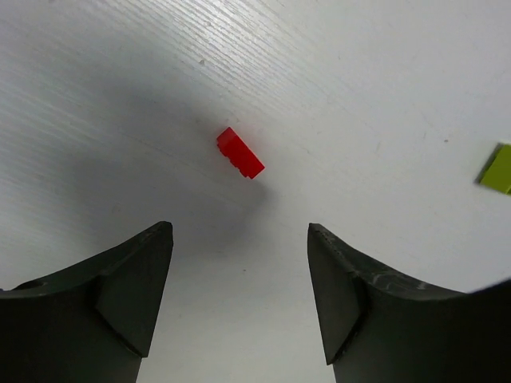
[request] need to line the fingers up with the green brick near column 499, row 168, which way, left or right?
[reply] Right
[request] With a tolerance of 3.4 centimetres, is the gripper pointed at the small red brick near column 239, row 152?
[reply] Yes
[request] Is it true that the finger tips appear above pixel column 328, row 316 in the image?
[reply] Yes
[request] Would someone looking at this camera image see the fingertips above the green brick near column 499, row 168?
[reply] No
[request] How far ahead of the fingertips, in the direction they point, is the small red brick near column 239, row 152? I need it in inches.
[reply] 1.3 inches
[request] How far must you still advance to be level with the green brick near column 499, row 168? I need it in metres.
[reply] 0.071 metres
